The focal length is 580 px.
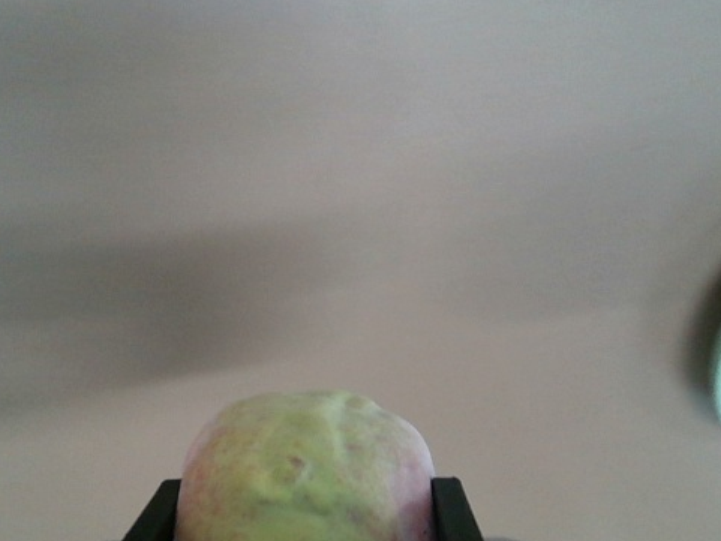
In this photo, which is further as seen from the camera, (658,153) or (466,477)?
(466,477)

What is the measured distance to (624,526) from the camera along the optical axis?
1.555 ft

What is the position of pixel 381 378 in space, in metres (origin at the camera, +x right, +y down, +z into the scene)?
(0.013, 0.067, 0.356)

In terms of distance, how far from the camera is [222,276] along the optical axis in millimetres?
306

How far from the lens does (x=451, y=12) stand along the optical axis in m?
0.261

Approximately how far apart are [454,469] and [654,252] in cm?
19.6

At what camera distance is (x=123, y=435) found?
1.139 ft

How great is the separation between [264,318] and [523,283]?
150mm

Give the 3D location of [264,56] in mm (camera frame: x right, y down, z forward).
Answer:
(-42, -94, 257)

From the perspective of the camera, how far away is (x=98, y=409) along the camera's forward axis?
0.335m

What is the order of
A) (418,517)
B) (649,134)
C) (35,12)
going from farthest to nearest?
(649,134)
(35,12)
(418,517)

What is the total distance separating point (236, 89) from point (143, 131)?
4.7cm

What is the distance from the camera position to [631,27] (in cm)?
27.6

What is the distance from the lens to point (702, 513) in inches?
18.94

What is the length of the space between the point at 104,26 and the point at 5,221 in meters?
0.105

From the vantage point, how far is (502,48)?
0.272 meters

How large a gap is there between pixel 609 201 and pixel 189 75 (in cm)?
22.6

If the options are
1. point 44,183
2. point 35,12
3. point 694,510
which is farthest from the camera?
point 694,510

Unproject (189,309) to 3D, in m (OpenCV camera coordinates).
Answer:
(-0.093, 0.021, 0.313)

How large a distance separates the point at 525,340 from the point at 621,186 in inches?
4.18

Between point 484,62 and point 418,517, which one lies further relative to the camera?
point 484,62

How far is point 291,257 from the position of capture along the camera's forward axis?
1.007 feet

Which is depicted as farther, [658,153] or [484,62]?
[658,153]
